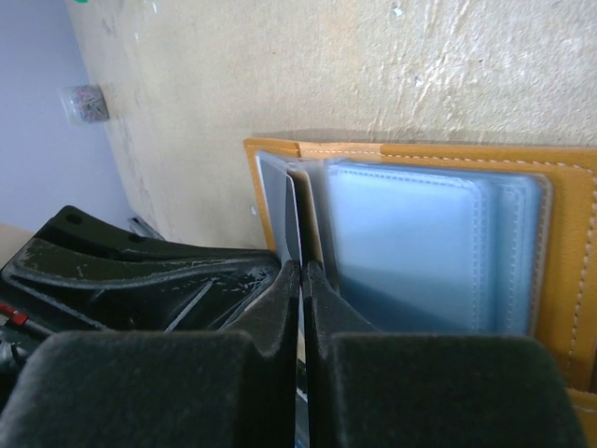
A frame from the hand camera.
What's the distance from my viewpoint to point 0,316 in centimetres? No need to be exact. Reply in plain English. Point 0,316 lies at roughly 16 centimetres from the camera.
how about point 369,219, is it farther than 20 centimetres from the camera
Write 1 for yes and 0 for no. 0
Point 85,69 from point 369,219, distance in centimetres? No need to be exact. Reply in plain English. Going straight from point 85,69 to point 369,219 covers 72 centimetres.
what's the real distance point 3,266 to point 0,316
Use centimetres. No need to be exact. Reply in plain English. Measured in 3D, the distance from point 3,266 to point 0,316 is 2 centimetres.
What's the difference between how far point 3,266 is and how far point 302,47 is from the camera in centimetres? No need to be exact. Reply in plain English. The depth offset of point 3,266 relative to point 302,47 is 3 centimetres.
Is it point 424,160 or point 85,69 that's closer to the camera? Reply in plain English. Of the two, point 424,160 and point 85,69, the one nearest the camera is point 424,160.
